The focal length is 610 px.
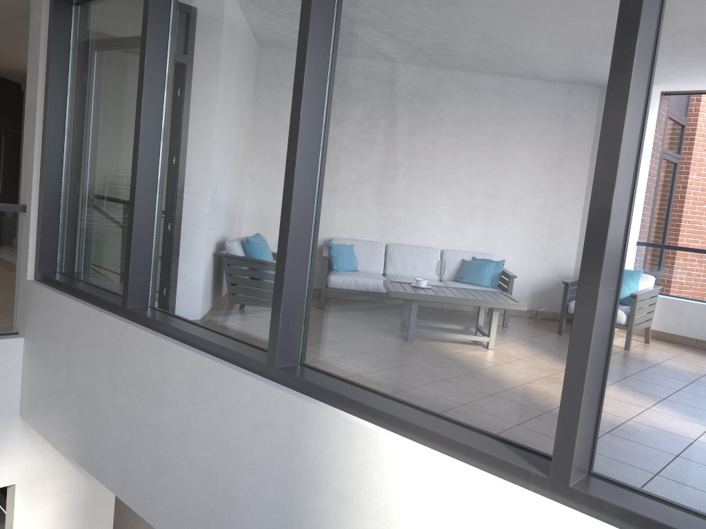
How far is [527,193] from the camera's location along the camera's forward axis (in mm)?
1884

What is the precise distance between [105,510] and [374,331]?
366cm

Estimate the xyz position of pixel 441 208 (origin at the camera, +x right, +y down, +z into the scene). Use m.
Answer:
(0.30, -0.19, 2.10)

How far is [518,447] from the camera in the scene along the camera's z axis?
6.25 feet

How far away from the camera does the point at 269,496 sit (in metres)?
2.45

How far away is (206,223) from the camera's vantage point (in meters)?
3.03

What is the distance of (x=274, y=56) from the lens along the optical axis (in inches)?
105

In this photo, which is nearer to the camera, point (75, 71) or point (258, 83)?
point (258, 83)

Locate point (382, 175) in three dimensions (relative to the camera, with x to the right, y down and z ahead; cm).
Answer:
(11, -33, 227)

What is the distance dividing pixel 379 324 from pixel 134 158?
69.7 inches

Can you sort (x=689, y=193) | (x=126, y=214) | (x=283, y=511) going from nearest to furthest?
(x=689, y=193) → (x=283, y=511) → (x=126, y=214)

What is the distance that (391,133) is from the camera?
2.24 metres

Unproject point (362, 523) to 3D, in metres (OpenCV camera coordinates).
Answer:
(0.03, 0.90, 2.11)

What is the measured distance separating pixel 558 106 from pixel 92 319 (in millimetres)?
2797

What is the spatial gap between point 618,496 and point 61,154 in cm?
389

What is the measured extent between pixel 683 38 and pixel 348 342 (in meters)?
1.48

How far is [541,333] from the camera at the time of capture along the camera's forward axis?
1854mm

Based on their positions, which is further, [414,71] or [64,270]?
[64,270]

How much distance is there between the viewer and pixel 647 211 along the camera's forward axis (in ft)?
5.42

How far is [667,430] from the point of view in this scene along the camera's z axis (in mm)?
1620

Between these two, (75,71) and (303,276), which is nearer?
(303,276)

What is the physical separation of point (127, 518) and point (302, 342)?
5.72m

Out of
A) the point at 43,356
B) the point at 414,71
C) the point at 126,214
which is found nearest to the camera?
the point at 414,71
